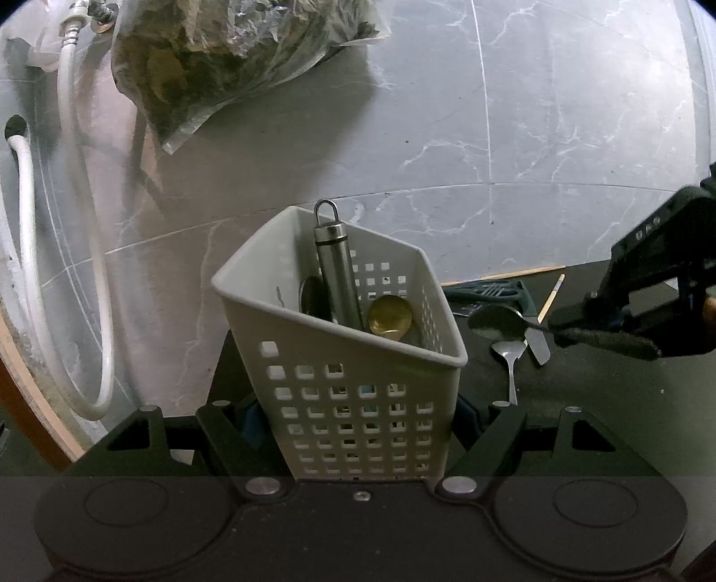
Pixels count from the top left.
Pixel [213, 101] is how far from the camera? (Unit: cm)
22.0 cm.

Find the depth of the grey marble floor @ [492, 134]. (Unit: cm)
37.4 cm.

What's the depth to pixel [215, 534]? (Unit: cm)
4.3 cm.

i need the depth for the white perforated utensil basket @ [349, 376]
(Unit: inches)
4.2 in.

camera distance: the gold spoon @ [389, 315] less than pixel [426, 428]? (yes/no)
No.

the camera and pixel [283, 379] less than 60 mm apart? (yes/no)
No.

